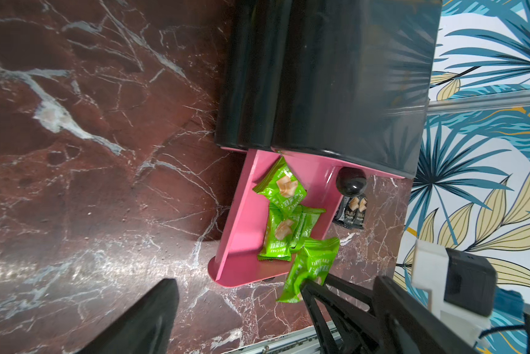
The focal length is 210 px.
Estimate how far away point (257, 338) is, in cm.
35.6
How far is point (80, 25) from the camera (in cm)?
18.7
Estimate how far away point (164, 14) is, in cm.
22.6
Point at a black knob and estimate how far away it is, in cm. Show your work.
Pixel: (352, 181)
Endpoints: (336, 181), (366, 181)
Apparent span = 366 - 336 = 30 px
True span ≈ 2.9 cm
Depth = focal length · true span / apparent span = 210 · 2.9 / 30 = 20.3 cm
